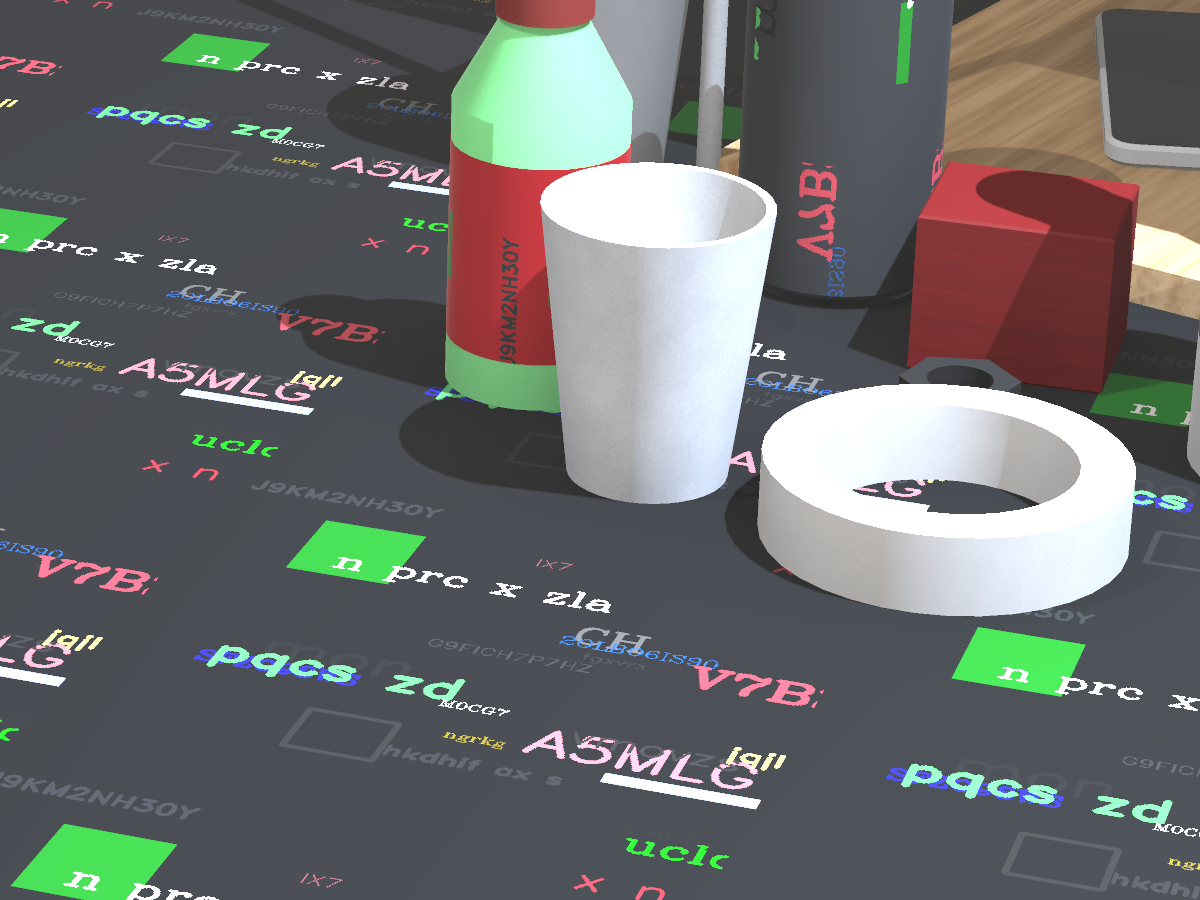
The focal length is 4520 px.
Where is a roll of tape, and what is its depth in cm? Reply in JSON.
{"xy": [945, 546], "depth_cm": 125.0}
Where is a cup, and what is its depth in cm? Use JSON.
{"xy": [653, 322], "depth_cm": 128.8}
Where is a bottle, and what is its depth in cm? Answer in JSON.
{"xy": [501, 170], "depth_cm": 134.9}
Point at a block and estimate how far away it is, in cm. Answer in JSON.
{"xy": [1024, 273], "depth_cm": 139.5}
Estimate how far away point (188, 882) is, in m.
1.108
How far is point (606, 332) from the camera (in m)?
1.293
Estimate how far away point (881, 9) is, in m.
1.419
